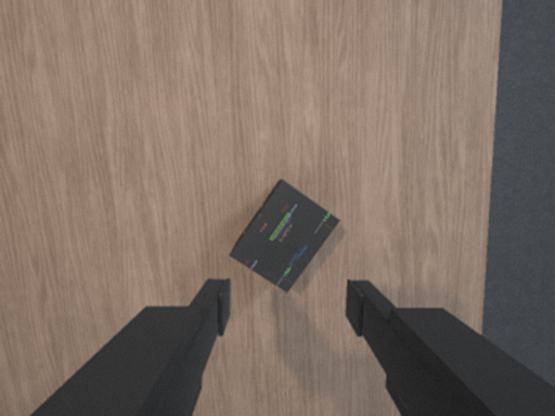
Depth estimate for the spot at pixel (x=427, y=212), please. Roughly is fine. 24 cm
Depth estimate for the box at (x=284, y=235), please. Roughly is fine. 19 cm
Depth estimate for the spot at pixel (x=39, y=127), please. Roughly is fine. 21 cm
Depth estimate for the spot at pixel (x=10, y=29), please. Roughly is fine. 20 cm
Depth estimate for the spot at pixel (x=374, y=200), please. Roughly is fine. 24 cm
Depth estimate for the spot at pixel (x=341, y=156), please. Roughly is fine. 23 cm
